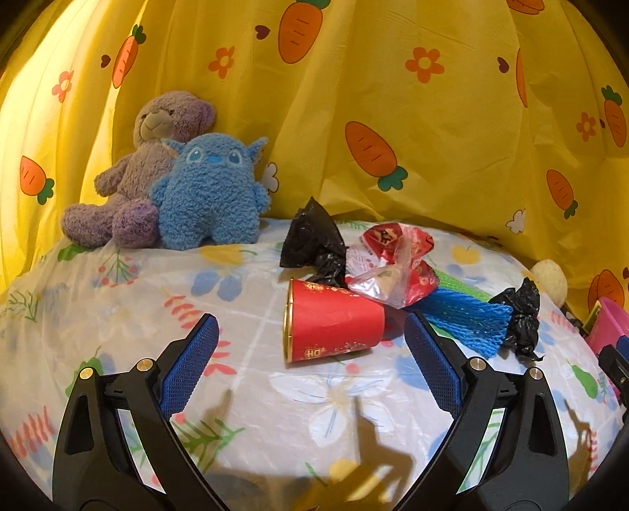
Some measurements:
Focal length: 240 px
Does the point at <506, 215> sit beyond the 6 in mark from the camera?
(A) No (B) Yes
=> B
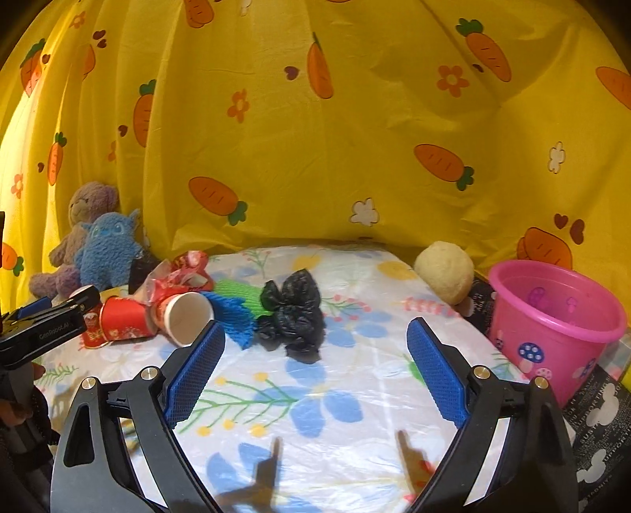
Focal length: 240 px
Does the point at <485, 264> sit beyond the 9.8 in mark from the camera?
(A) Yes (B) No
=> A
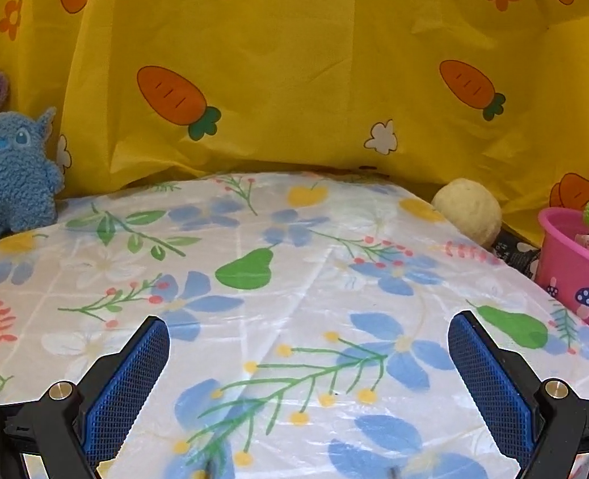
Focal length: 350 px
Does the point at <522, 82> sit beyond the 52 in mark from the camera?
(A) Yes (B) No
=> B
